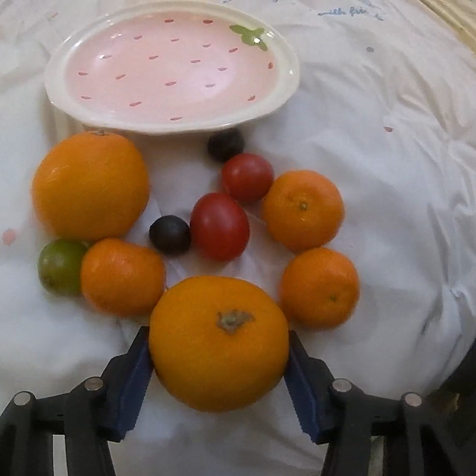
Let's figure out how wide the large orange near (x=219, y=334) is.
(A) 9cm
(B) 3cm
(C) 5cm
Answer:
C
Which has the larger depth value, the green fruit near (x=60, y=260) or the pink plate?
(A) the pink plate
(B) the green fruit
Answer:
A
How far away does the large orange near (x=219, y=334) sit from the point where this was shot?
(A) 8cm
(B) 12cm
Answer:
A
